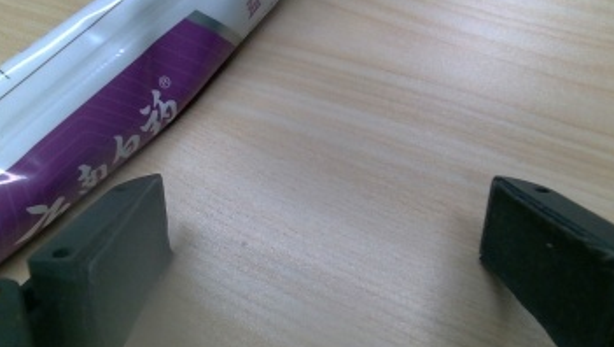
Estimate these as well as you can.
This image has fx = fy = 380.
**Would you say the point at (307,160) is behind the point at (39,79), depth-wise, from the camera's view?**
yes

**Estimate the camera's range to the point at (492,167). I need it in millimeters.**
119 mm

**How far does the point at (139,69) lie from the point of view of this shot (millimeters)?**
103 mm

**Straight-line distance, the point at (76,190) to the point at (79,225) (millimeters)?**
39 mm

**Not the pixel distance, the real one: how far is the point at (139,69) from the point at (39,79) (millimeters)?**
24 mm

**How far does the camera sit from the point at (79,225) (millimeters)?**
65 mm

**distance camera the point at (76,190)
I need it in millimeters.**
98 mm

